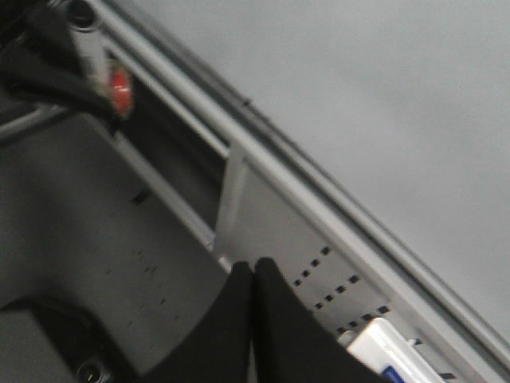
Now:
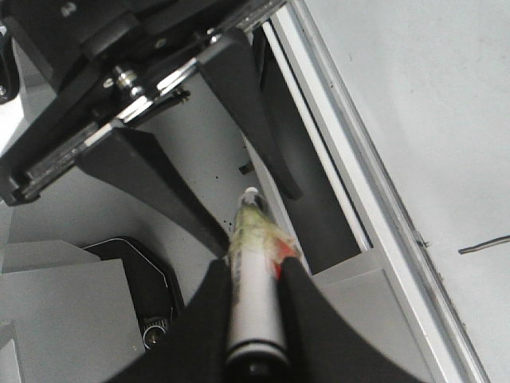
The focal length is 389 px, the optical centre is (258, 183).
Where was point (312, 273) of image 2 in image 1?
[217, 233]
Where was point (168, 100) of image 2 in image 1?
moved
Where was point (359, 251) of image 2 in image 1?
[229, 163]
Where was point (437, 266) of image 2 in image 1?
[261, 111]
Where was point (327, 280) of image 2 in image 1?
[226, 223]
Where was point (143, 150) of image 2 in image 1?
moved
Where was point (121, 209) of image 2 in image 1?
[21, 276]
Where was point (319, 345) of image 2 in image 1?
on the gripper
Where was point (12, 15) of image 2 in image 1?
moved
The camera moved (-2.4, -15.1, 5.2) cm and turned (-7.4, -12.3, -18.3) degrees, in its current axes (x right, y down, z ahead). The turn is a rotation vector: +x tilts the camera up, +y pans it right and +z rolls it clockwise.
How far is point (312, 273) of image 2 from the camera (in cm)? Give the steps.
Same point in image 1: (217, 233)
Lens distortion: small
Corrected for the turn = (217, 233) rotated by (7.4, 12.3, 18.3) degrees = (294, 181)
Parallax in y = 181 - 273 = -92 px
Pixels from centre = 181 - 183 = -2 px
Depth = (focal length * move down - pixels from centre * move ahead) / parallax = (389 * (-15.1) - (-2) * 5.2) / (-92) = (-5873.9 - (-10.4)) / (-92) = -5863.5 / (-92) = 63.7 cm
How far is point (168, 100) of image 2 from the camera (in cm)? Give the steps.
Same point in image 1: it moved, so can't triangulate
Depth by eye: about 17.9 cm
